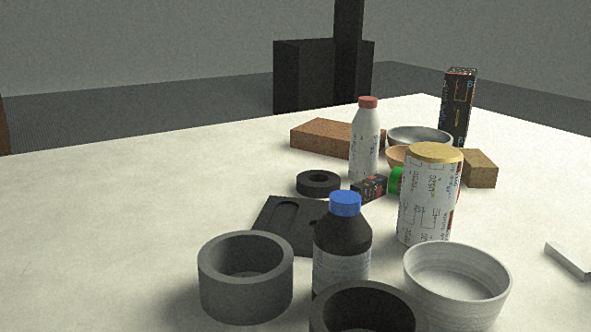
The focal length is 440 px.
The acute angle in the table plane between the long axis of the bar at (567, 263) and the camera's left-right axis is 81°.
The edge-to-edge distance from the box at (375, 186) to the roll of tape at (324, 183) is 3 cm.
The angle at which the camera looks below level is 22°.
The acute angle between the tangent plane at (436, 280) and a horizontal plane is 0°.
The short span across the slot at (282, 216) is 3 cm.
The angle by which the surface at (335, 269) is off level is 90°.
